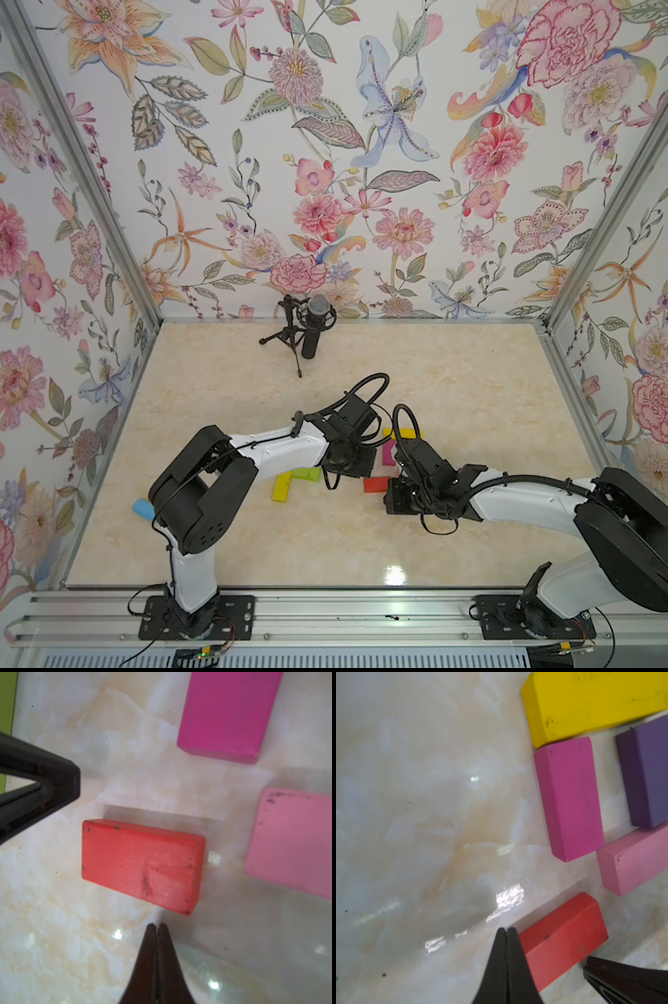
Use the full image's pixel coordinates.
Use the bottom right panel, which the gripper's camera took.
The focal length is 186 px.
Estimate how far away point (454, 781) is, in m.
0.10
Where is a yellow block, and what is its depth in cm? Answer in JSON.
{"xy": [598, 703], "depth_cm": 9.6}
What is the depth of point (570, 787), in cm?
9.8
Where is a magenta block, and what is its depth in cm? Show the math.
Location: (569, 798)
Endpoints: (561, 741), (581, 856)
Span in the image = √((581 - 561)² + (856 - 741)²) = 117 px
Physical span ≈ 5.9 cm
Depth = focal length × physical span / span in the image = 186 × 5.9 / 117 = 9.4 cm
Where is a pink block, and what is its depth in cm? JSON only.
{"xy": [639, 859], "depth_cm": 12.1}
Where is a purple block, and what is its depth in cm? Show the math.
Location: (647, 773)
Endpoints: (641, 725), (659, 824)
Span in the image = √((659 - 641)² + (824 - 725)²) = 101 px
Physical span ≈ 6.0 cm
Depth = focal length × physical span / span in the image = 186 × 6.0 / 101 = 11.0 cm
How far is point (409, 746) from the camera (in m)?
0.09
